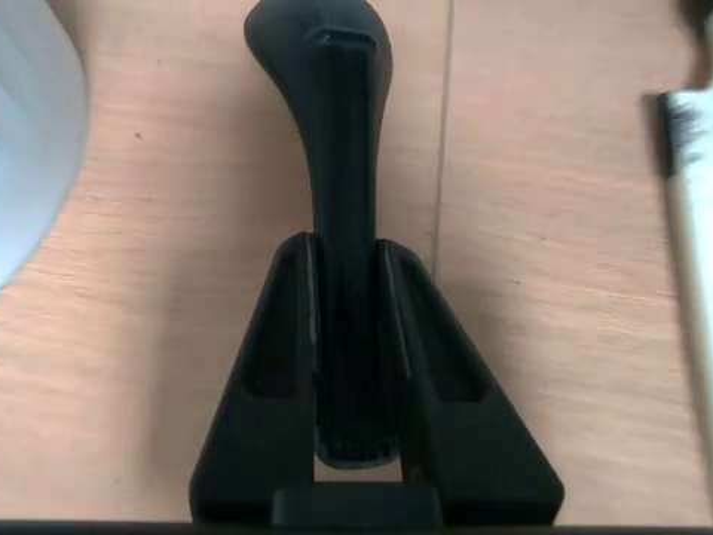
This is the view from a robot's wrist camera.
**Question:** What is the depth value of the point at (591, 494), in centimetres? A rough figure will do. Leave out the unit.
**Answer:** 17

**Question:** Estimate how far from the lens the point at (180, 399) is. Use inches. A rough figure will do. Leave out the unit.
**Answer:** 6

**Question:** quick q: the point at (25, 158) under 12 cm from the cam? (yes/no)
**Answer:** no

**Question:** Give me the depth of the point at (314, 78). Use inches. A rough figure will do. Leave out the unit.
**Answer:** 6

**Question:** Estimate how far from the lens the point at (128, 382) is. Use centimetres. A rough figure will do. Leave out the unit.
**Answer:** 16

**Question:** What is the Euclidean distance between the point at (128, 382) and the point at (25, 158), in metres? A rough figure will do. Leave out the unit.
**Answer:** 0.08

